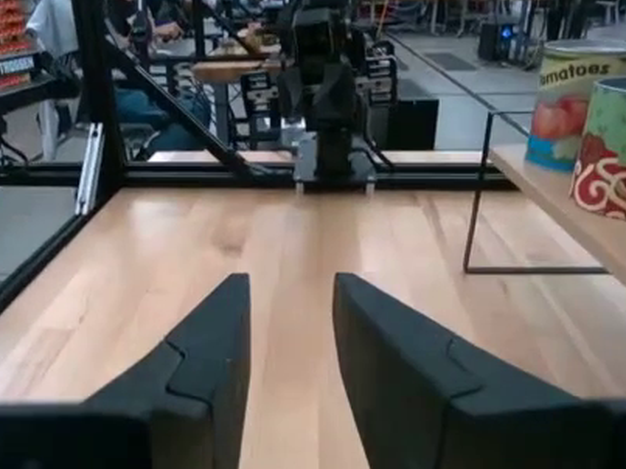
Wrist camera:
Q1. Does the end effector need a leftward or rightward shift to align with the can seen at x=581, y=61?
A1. Right.

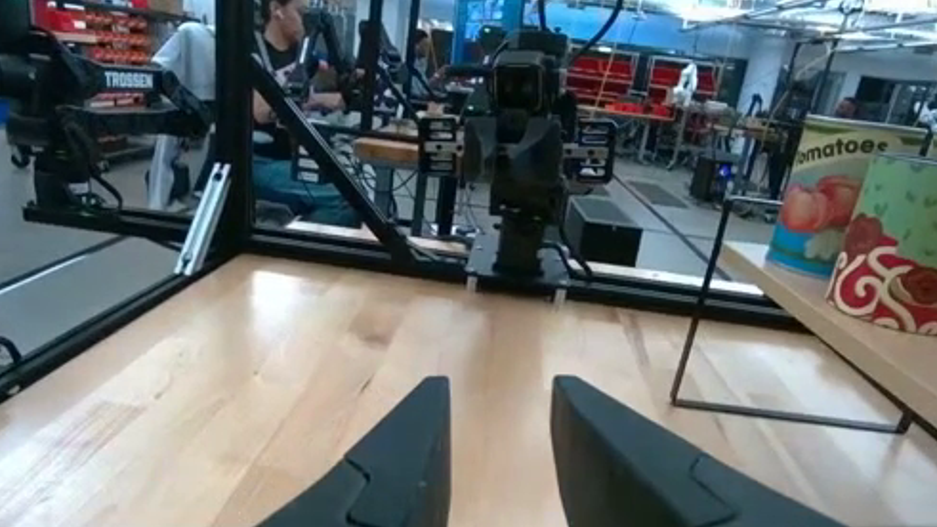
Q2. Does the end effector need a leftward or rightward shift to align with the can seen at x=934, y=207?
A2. Right.

